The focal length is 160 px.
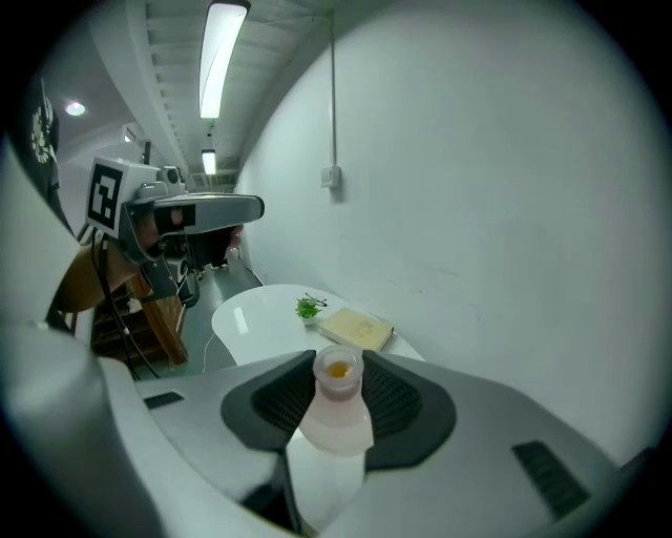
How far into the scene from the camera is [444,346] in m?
0.416

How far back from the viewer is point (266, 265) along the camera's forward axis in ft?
6.054

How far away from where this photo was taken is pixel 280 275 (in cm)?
147.7

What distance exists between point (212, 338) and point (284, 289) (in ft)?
4.506

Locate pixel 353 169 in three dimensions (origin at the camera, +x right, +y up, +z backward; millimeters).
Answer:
(61, 382, -541)

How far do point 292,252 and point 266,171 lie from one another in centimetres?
84.9

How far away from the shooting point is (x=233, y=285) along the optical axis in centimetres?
261.5

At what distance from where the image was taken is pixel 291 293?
828 mm

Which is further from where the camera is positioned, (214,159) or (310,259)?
(214,159)

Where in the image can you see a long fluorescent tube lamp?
[221, 59]

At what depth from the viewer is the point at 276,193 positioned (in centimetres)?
114.3

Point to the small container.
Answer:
[339, 409]

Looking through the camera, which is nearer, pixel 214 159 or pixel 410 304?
pixel 410 304

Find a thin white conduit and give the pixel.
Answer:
(333,95)

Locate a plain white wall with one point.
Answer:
[494,158]

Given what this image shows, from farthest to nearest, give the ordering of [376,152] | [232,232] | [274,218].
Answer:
[274,218]
[376,152]
[232,232]

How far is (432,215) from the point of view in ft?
1.247

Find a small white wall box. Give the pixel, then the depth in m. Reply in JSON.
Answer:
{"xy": [332, 178], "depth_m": 0.586}

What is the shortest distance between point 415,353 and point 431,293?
0.614 feet

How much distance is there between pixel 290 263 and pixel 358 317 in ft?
2.745

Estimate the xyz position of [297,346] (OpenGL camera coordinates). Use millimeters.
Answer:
(-131, -250, -486)

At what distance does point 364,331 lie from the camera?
1.558ft
